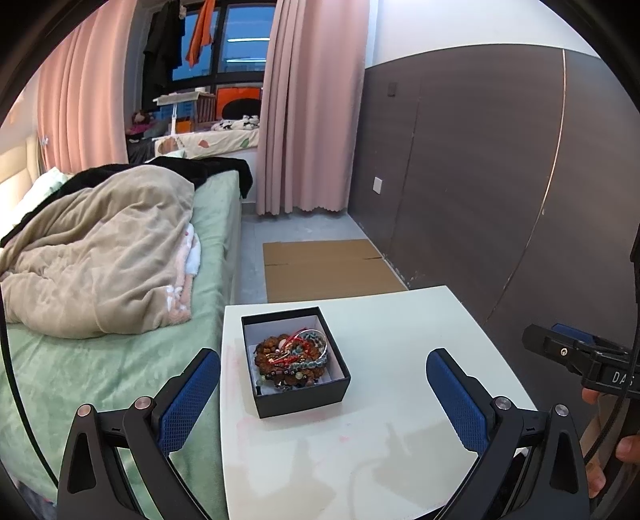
farther from lens, pixel (386, 353) or pixel (165, 97): pixel (165, 97)
3D dist pixel (386, 353) to pixel (165, 97): 198.9 cm
depth of pixel (325, 144): 149.9 cm
pixel (355, 128)/pixel (293, 87) closer to camera: pixel (293, 87)
